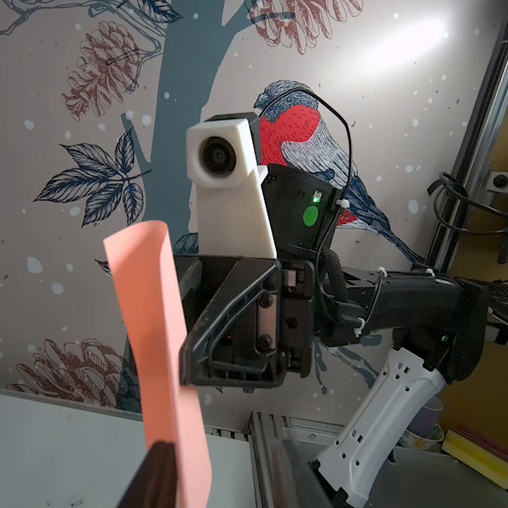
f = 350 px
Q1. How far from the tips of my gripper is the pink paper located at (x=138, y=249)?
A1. I'd put it at 6.5 centimeters.

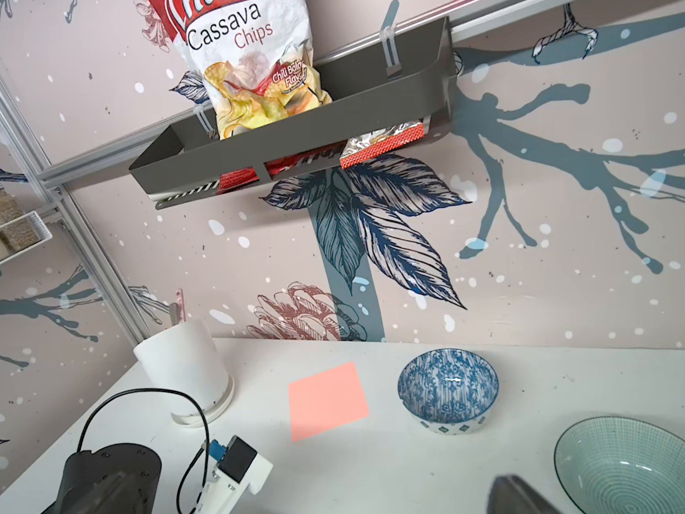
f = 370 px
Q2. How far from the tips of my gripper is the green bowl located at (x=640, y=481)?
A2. I'd put it at 40.9 centimeters.

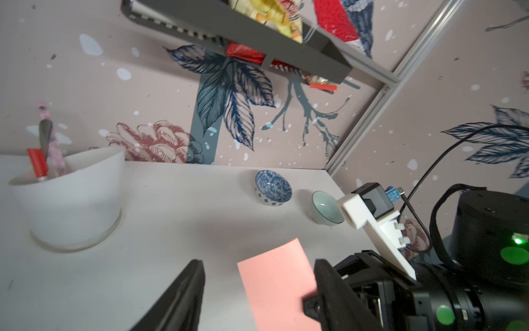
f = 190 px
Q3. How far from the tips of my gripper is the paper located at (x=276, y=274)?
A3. I'd put it at 13.1 centimeters.

